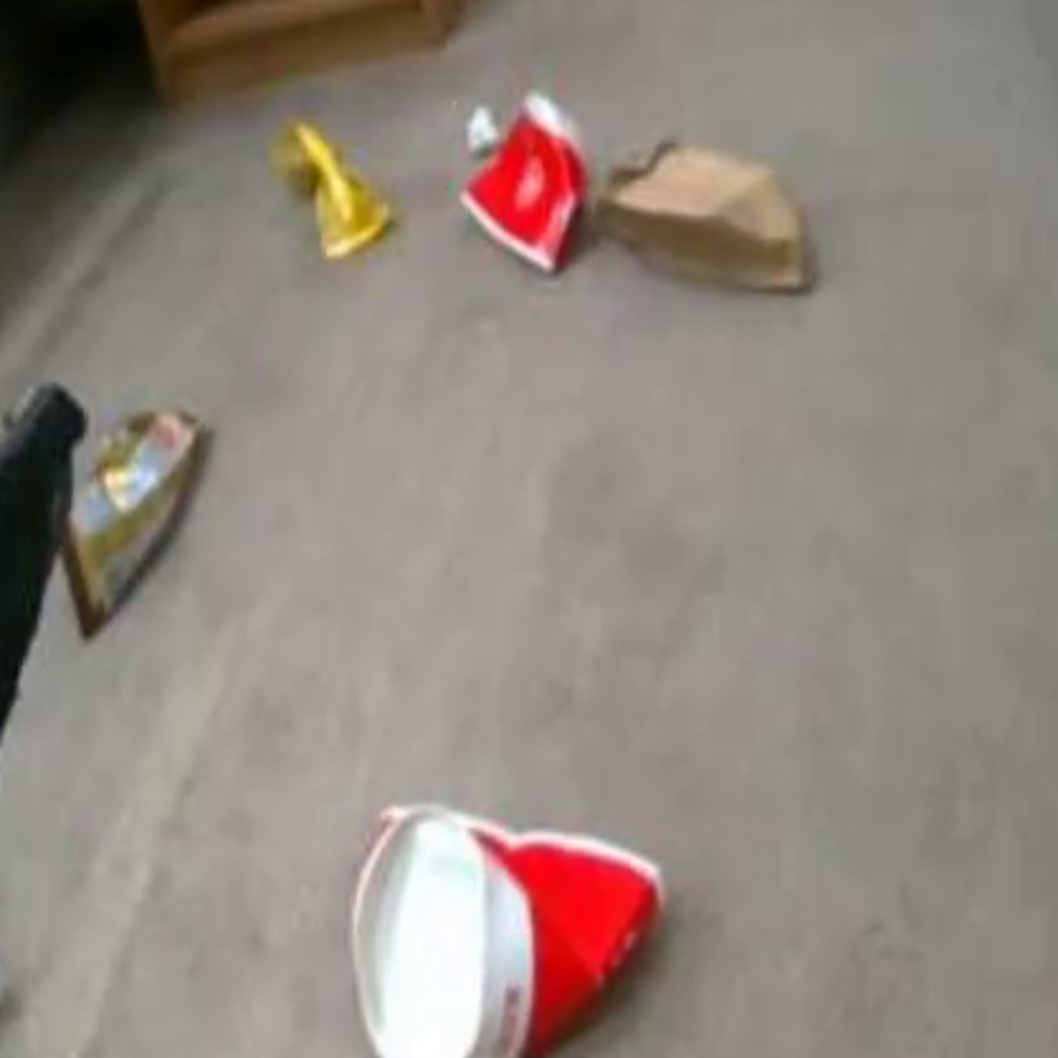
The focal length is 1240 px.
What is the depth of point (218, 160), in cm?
143.4
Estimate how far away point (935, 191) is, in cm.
100.8
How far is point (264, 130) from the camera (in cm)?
148.3
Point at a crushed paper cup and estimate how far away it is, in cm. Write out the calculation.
Position in the image: (487, 935)
Edges: (353, 939), (601, 989)
Size in pixels = sqrt((601 - 353)^2 + (989 - 939)^2) = 253 px
Real size: about 11.6 cm
Depth = focal length * real size / size in pixels = 1240 * 11.6 / 253 = 56.9 cm
